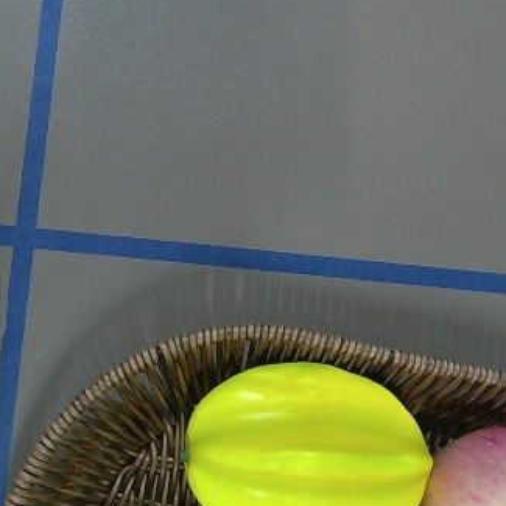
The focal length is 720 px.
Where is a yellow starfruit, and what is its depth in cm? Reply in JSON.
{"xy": [305, 455], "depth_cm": 28.6}
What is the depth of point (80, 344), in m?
0.349
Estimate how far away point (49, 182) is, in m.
0.353
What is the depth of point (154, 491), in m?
0.336
